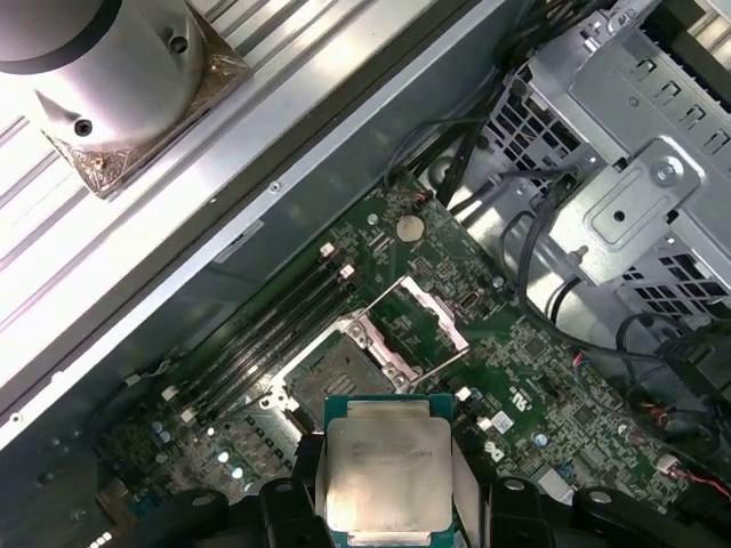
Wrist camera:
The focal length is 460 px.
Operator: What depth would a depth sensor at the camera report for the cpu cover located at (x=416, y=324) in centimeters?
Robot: About 32.5 centimeters from the camera.
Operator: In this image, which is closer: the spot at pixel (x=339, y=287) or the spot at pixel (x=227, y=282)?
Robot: The spot at pixel (x=227, y=282) is in front.
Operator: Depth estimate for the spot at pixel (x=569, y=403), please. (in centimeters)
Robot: 31.9 centimeters, roughly.
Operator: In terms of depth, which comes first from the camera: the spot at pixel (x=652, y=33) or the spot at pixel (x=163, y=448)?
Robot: The closer one is the spot at pixel (x=652, y=33).
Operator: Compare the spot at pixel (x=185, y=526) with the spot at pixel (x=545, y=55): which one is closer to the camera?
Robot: It's the spot at pixel (x=185, y=526).
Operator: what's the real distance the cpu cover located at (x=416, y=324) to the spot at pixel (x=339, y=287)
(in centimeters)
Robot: approx 6.1 centimeters
